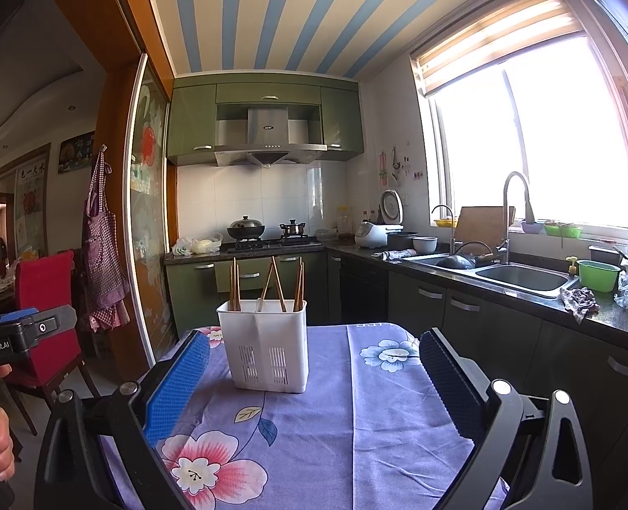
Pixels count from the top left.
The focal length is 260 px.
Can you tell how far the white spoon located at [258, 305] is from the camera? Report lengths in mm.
Its depth is about 441 millimeters.
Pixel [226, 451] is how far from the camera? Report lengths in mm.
It's roughly 260 millimeters from the lens.
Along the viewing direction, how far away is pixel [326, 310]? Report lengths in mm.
Around 2114 millimeters.
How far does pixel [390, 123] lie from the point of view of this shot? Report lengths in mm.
Close to 1917 millimeters.
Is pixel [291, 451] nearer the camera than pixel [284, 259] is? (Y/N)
Y
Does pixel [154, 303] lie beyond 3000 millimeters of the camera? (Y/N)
N
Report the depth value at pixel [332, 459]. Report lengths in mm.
Its depth is about 253 millimeters.
